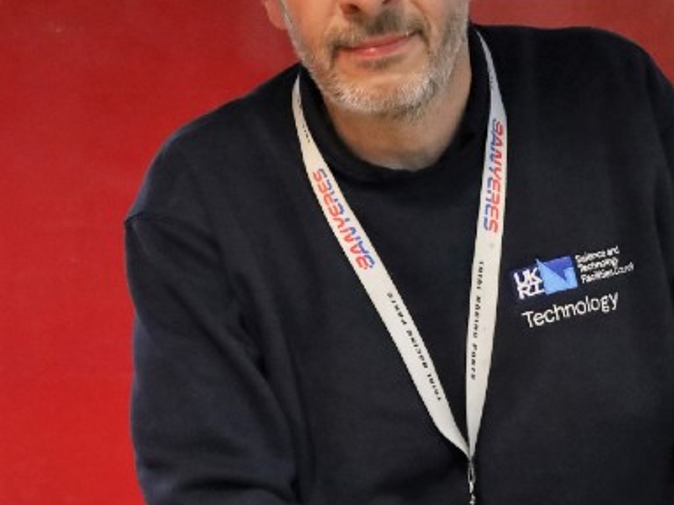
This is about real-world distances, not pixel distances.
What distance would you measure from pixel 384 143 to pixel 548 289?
242 mm

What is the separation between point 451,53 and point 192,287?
36cm

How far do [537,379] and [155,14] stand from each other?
153cm

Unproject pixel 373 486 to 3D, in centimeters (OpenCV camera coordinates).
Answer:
(4, 24, 144)

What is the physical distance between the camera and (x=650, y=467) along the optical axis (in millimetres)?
1450

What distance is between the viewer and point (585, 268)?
145 centimetres

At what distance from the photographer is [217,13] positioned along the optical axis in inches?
107

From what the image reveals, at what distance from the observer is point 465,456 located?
1447mm

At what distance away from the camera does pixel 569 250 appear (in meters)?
1.45

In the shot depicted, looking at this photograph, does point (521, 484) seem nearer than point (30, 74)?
Yes

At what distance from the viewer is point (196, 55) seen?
2740mm

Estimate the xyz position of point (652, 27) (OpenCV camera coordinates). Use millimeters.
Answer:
(587, -421, 2603)

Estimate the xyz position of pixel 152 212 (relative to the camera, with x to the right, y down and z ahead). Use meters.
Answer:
(-0.19, -0.04, 1.47)

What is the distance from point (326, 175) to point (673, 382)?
421 millimetres

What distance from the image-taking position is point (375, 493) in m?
1.44

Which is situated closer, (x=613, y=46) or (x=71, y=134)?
(x=613, y=46)

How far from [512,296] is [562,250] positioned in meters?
0.07

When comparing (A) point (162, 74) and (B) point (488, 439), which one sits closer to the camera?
(B) point (488, 439)

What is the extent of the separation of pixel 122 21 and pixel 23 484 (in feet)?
3.04

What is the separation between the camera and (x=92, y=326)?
2.81 m

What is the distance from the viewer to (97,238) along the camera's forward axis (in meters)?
2.80
